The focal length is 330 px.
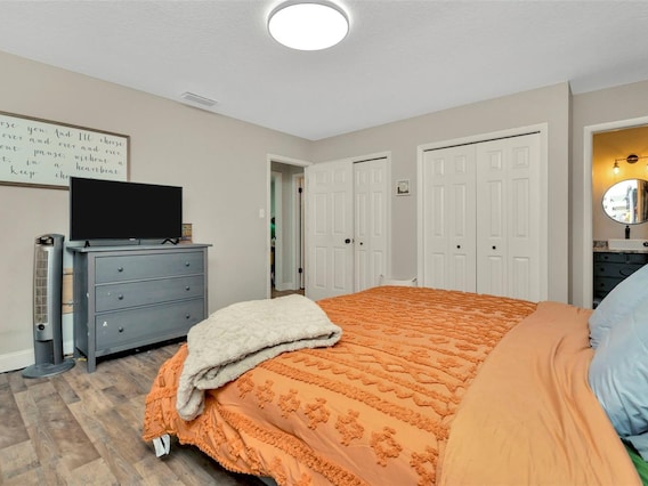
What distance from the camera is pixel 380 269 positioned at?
14.4ft

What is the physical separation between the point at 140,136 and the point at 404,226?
121 inches

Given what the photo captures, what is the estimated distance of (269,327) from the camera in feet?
4.39

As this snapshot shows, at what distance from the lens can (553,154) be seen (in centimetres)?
319

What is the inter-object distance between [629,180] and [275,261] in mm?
5642

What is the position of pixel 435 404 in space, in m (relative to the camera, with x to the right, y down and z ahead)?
(0.30, 0.44, 0.92)

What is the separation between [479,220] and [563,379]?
2.86m

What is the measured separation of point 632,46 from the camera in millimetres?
2538

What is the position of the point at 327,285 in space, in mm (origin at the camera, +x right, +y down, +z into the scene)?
(55, 629, 4897)

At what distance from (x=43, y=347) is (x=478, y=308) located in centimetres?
319

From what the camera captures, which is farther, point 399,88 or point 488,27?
point 399,88

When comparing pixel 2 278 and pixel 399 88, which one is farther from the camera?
pixel 399 88

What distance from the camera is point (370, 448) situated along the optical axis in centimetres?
85

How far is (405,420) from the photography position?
0.86m

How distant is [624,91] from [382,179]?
2438mm

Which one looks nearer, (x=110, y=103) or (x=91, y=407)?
(x=91, y=407)

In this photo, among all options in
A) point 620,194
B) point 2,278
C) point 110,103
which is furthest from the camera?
point 620,194

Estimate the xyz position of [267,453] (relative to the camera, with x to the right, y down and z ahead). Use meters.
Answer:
(-0.18, 0.67, 1.05)

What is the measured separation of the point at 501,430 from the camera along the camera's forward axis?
0.78 metres

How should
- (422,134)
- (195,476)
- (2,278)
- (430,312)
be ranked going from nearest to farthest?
(195,476) → (430,312) → (2,278) → (422,134)

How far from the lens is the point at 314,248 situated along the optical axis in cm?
508

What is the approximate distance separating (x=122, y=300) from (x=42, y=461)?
1.30m

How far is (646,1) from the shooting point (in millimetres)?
2058
